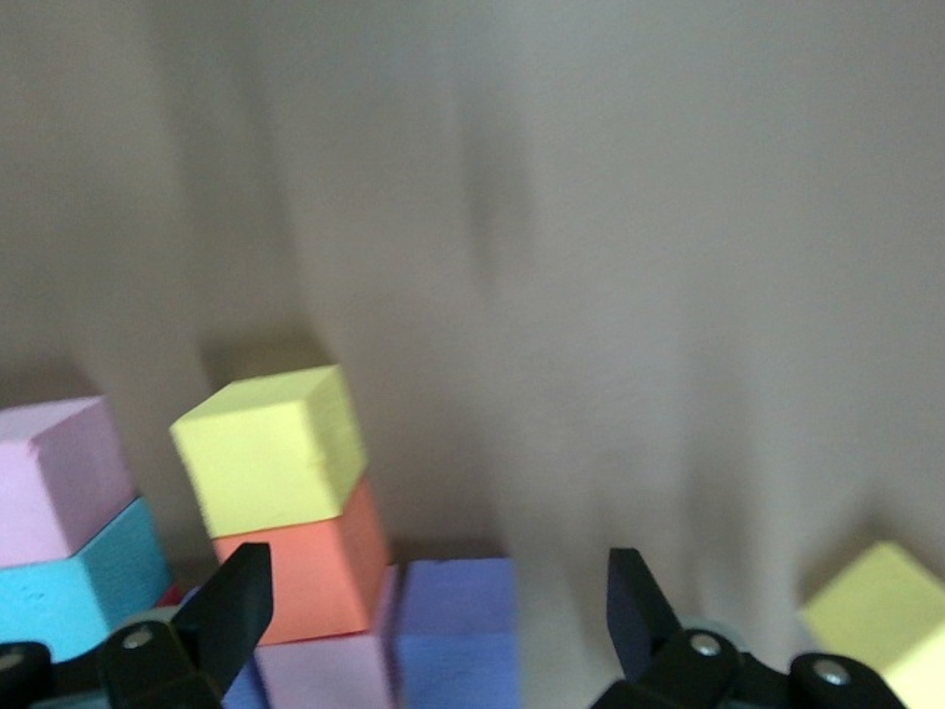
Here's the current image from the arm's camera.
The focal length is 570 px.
If every pixel's x is replaced by image width minus x, does the pink block at (x=67, y=483) then sit to the right or left of the yellow block at (x=270, y=449)?
Answer:
Right.
Taking horizontal pixel position as a number rising toward the right, does the pink block at (x=67, y=483) score lower than the yellow block at (x=270, y=449)?
Answer:
Yes.
If arms enter from the left and right edges of the photo and the nearer arm always does the grasp, should the right arm take the orange block at (x=330, y=562)?
Answer:
No.
Placing a thin print of this photo face down on a lightbox and looking down through the paper, which side would the orange block at (x=330, y=562) appear on: right or left?
Answer:
Right.
